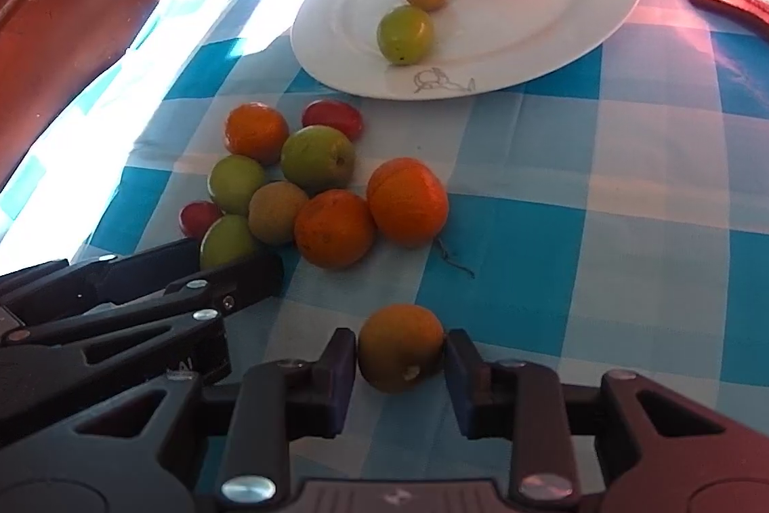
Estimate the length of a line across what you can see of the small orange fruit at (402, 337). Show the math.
True span ≈ 2.5 cm
Endpoints: (402, 303), (402, 391)
Span in pixels = 391 − 303 = 88 px
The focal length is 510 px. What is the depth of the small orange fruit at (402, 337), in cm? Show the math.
Distance from the camera = focal length × true span ÷ span in pixels = 510 × 2.5 ÷ 88 = 14.5 cm
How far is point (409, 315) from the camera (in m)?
0.14
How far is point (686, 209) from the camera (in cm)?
16.7
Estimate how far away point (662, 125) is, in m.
0.19
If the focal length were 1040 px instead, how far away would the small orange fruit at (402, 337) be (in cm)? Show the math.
Distance from the camera = focal length × true span ÷ span in pixels = 1040 × 2.5 ÷ 88 = 29.5 cm
